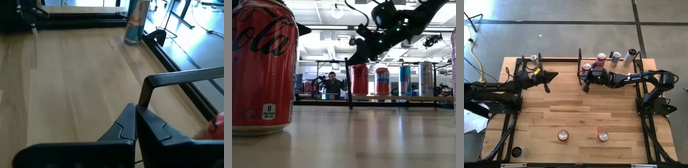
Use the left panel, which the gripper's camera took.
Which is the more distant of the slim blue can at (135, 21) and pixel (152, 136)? the slim blue can at (135, 21)
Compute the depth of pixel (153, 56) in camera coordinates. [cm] 41.4 centimeters
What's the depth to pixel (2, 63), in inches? 13.3 inches
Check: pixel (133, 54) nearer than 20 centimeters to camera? no
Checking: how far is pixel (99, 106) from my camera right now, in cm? 28.5 centimeters
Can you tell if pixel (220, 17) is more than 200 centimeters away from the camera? yes
